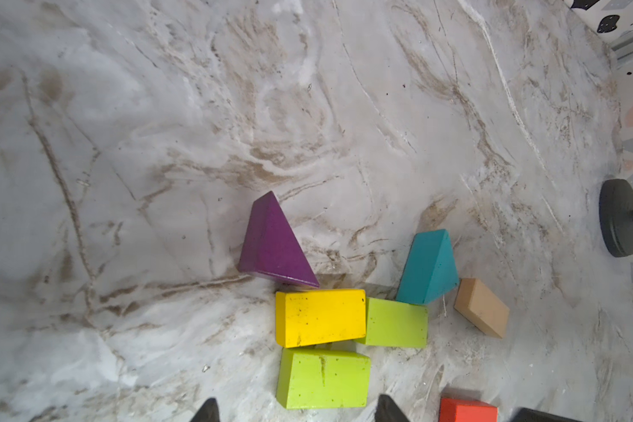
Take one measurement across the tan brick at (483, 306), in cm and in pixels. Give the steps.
True size ≈ 3.3 cm
Edges: (471, 321), (494, 294)
Apparent size = √((494 − 471)² + (321 − 294)²) = 35 px
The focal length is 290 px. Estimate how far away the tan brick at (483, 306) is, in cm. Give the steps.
Distance from the camera = focal length × true size ÷ apparent size = 290 × 3.3 ÷ 35 = 27.3 cm
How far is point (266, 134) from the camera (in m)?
0.183
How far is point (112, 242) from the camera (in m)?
0.141
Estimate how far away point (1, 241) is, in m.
0.123
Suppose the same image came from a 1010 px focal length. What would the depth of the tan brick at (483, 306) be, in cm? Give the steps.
Distance from the camera = focal length × true size ÷ apparent size = 1010 × 3.3 ÷ 35 = 95.2 cm
